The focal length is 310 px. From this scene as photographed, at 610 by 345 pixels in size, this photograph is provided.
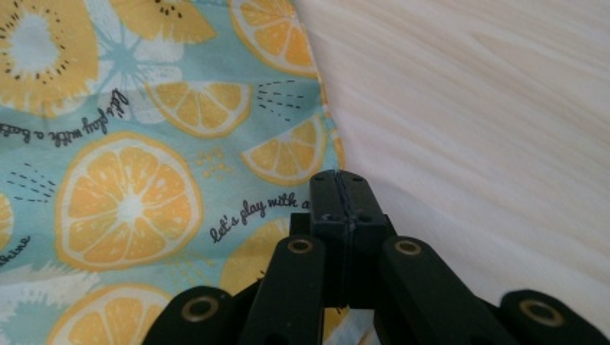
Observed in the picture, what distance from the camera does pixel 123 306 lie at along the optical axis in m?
0.091

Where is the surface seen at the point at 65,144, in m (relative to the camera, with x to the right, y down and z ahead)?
(-0.079, -0.009, 0.103)

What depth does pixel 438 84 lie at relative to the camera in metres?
0.130

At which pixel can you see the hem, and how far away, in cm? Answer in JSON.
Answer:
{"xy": [335, 150], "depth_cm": 10.6}

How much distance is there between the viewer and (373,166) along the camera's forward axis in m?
0.123

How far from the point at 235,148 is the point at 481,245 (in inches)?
3.88

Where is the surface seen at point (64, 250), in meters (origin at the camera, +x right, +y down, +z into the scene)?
(-0.073, 0.024, 0.095)

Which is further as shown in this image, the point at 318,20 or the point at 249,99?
the point at 318,20

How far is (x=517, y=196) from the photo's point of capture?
122 millimetres

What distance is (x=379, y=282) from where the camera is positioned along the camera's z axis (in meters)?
0.074

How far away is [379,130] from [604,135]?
0.299ft

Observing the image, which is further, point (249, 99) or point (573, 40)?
point (573, 40)

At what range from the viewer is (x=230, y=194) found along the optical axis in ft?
0.332

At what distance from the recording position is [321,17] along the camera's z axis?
0.141m

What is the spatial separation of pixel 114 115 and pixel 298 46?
6.9 cm

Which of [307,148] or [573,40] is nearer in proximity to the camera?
[307,148]

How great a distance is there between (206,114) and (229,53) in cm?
2.6

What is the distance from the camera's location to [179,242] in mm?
96
